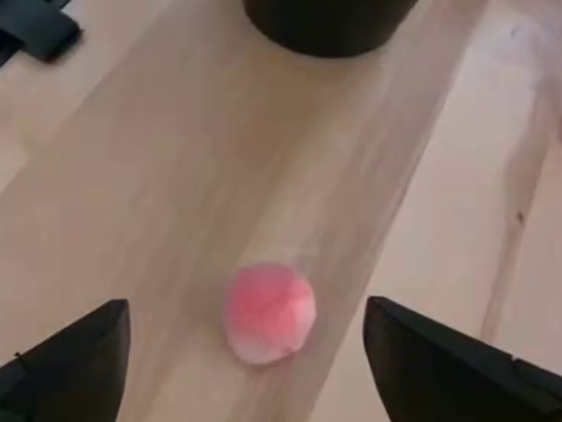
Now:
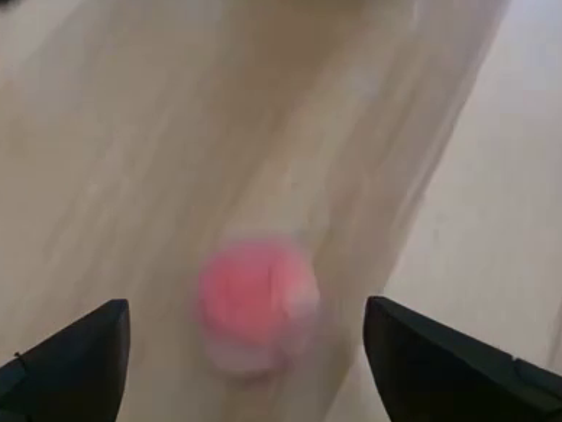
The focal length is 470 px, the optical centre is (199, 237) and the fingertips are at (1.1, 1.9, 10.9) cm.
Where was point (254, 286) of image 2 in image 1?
[266, 297]
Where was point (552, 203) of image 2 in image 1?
[480, 239]
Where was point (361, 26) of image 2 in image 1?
[342, 94]
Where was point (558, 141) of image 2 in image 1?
[486, 191]
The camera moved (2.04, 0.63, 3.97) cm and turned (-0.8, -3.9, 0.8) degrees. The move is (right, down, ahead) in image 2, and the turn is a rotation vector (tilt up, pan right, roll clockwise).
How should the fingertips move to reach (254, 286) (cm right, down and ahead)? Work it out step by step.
Match in image 1: (266, 297)
Lens distortion: small
Without the rotation = (266, 297) rotated by (0.8, 3.9, -0.8) degrees = (300, 290)
Disparity in x = 300 - 254 = 46 px
Pixels from centre = 300 - 199 = 101 px
Depth = (focal length × move right - pixels from centre × move ahead) / disparity = (470 × 2.04 - 101 × 3.97) / 46 = (958.8 - 400.97) / 46 = 557.83 / 46 = 12.1 cm
Right of the camera = (x - centre x) × depth / focal length = (254 - 199) × 12.1 / 470 = 1.4 cm
Down from the camera = (y - centre y) × depth / focal length = (286 - 237) × 12.1 / 470 = 1.3 cm
Offset = (right, down, depth) - fingertips = (1.4, 1.3, 12.1) - (1.1, 1.9, 10.9) = (0.3, -0.6, 1.2) cm
Between the fingers? maybe
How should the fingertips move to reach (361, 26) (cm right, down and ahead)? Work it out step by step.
Match in image 1: (342, 94)
Lens distortion: small
Without the rotation = (342, 94) rotated by (0.8, 3.9, -0.8) degrees = (376, 81)
Disparity in y = 81 - 26 = 55 px
Pixels from centre = 81 - 237 = -156 px
Depth = (focal length × move down - pixels from centre × move ahead) / disparity = (470 × 0.63 - (-156) × 3.97) / 55 = (296.1 - (-619.32)) / 55 = 915.42 / 55 = 16.6 cm
Right of the camera = (x - centre x) × depth / focal length = (361 - 199) × 16.6 / 470 = 5.7 cm
Down from the camera = (y - centre y) × depth / focal length = (26 - 237) × 16.6 / 470 = -7.5 cm
Offset = (right, down, depth) - fingertips = (5.7, -7.5, 16.6) - (1.1, 1.9, 10.9) = (4.6, -9.4, 5.7) cm
Between the fingers? no
